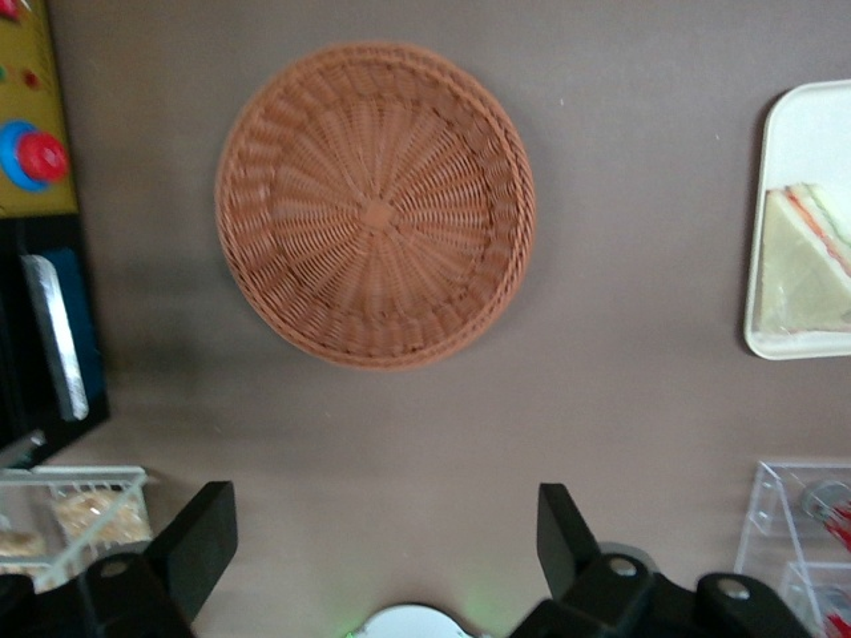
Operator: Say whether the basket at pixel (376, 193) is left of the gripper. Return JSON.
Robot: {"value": true}
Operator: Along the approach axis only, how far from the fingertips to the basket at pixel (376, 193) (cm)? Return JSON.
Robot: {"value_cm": 36.4}
